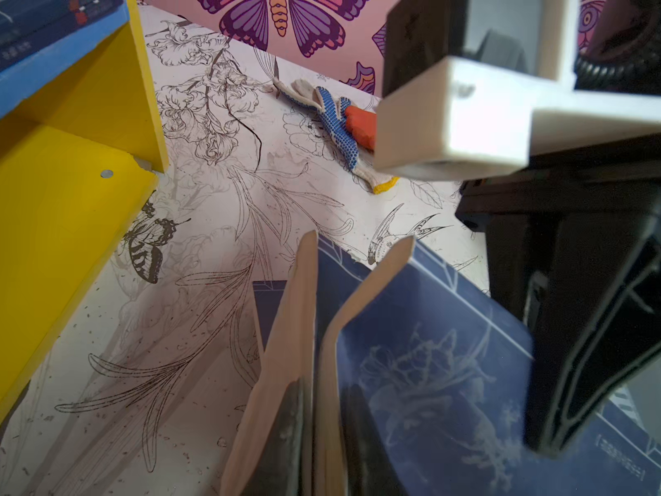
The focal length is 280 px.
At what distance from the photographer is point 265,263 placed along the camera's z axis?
0.871ft

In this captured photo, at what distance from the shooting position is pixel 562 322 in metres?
0.098

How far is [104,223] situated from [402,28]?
26.1 centimetres

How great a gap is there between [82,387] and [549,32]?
0.281 metres

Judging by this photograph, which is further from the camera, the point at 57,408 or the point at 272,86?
the point at 272,86

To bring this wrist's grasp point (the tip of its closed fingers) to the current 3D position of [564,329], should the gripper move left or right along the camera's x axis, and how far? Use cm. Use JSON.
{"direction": "right", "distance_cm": 8.3}

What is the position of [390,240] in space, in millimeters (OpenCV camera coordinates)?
(70, -8, 330)

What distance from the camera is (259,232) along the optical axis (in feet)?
0.919

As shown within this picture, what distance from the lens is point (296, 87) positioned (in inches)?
16.25

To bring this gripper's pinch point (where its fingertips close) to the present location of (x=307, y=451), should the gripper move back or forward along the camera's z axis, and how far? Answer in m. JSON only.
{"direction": "back", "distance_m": 0.026}

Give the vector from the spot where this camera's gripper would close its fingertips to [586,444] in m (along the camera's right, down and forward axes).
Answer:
(0.109, 0.027, 0.024)

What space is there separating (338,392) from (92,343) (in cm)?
20.8

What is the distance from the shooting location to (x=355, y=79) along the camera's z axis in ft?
1.711

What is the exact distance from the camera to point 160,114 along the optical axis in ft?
1.034

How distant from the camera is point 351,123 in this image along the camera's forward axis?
1.231 feet

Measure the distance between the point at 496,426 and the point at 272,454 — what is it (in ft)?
0.278

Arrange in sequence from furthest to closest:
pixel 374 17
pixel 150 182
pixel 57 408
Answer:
1. pixel 374 17
2. pixel 150 182
3. pixel 57 408

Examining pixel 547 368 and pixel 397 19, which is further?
pixel 547 368

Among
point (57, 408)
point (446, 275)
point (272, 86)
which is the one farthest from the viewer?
point (272, 86)

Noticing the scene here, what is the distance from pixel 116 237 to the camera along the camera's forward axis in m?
0.229

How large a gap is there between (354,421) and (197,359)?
18.1 centimetres

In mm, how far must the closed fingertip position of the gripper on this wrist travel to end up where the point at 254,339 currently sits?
150

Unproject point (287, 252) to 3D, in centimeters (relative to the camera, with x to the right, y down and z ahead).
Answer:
(-4.5, 0.4, 28.0)

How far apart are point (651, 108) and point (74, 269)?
1.020 feet

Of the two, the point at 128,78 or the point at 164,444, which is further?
the point at 128,78

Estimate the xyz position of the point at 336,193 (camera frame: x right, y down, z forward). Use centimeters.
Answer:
(0.6, -6.3, 33.9)

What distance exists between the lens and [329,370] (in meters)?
0.088
